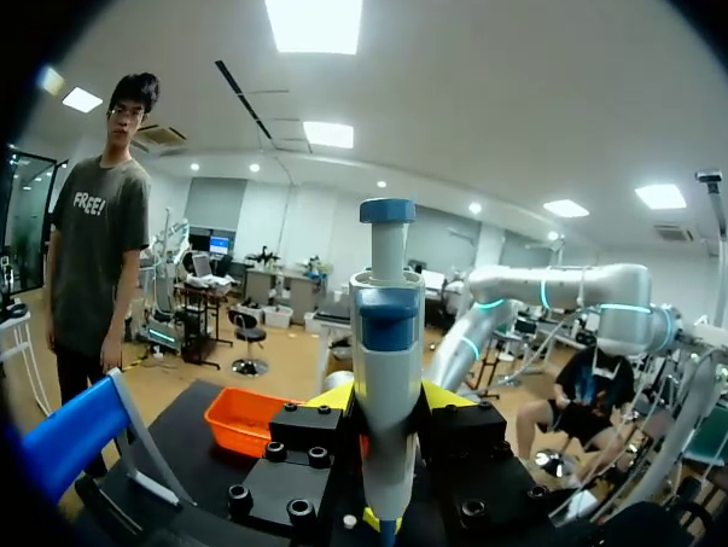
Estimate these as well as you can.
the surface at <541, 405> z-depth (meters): 1.18
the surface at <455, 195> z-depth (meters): 4.05
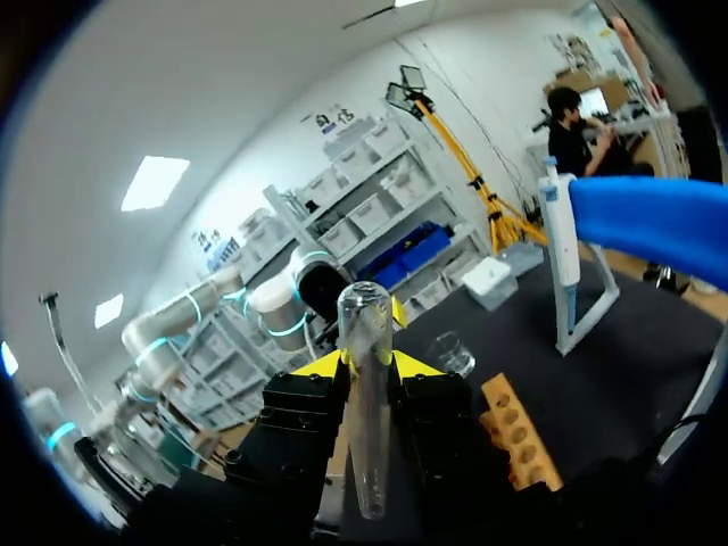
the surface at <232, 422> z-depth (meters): 2.70
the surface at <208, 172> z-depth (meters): 2.12
